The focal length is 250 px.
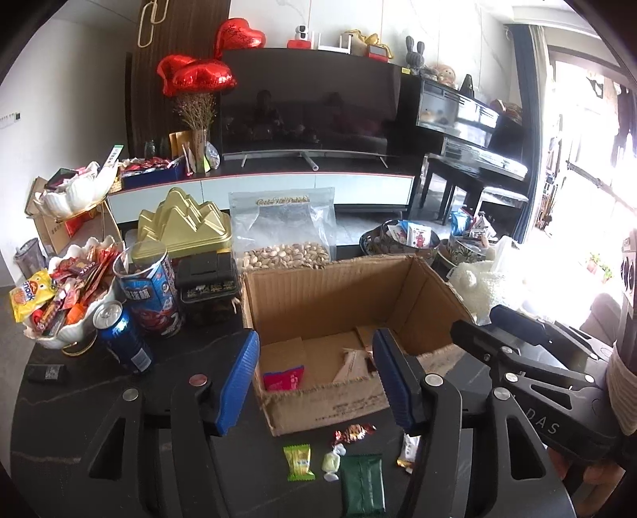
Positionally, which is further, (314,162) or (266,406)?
(314,162)

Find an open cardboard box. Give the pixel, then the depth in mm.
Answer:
(342, 287), 320 mm

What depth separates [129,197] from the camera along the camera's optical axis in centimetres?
106.5

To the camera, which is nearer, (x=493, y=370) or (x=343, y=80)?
(x=493, y=370)

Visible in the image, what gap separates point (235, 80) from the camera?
3.525ft

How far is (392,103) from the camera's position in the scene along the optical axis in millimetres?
1355

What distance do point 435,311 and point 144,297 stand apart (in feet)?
1.337

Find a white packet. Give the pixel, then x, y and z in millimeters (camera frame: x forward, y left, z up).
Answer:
(352,365), at (325, -53, -133)

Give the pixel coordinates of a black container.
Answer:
(207, 279)

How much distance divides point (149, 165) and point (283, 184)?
82.1 centimetres

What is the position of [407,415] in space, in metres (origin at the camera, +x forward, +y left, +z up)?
(0.065, -0.030, -0.047)

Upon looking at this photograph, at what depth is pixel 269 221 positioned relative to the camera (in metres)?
0.457

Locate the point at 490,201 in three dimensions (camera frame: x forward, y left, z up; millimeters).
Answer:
(1441, -1313, 520)

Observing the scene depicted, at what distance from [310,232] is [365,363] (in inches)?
11.06

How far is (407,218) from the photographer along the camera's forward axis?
1620mm

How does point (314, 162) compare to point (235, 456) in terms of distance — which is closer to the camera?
point (235, 456)

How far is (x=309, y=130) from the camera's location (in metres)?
1.404

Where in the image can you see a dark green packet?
(363, 484)

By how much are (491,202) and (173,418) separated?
2006 mm

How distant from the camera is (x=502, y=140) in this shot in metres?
1.497

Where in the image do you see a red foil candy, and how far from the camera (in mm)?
[353, 432], 250 mm

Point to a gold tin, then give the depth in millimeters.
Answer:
(185, 225), 392 millimeters

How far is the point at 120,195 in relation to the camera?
103.5cm
